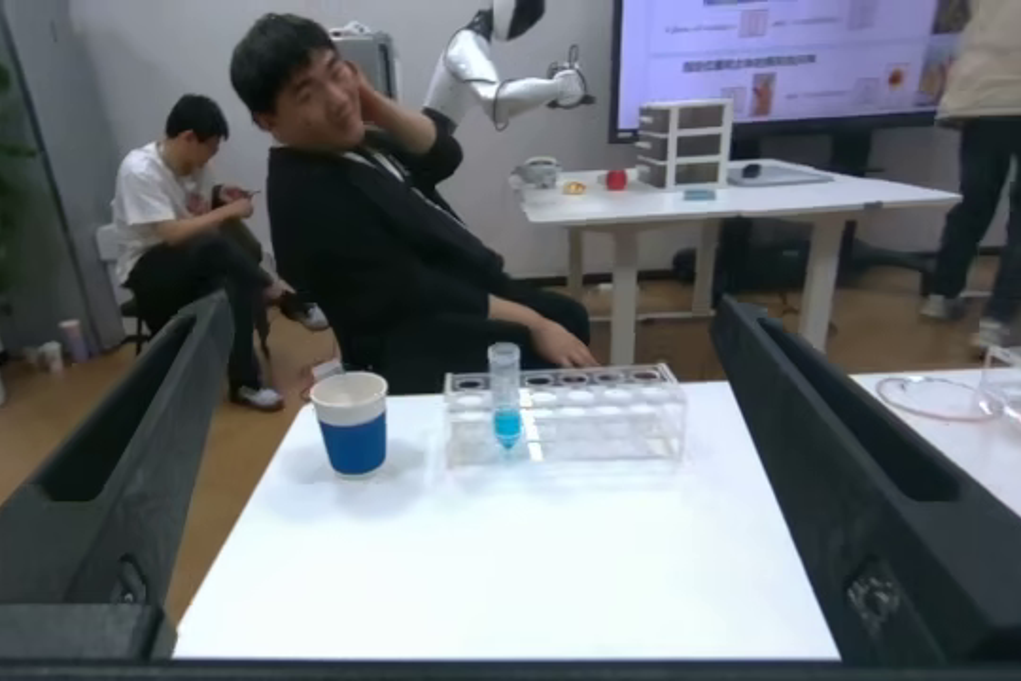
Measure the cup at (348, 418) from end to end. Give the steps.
Real size ≈ 10.5 cm
Endpoints: (348, 373), (348, 475)
Size in pixels = 475 − 373 = 102 px
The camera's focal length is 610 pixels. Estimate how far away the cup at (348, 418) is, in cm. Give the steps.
Distance = focal length × real size / size in pixels = 610 × 10.5 / 102 = 62.8 cm
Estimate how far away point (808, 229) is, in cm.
330.6
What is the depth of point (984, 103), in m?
2.299
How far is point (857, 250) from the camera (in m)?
3.100
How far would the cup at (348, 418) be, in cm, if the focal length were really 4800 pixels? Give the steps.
Distance = focal length × real size / size in pixels = 4800 × 10.5 / 102 = 494.1 cm
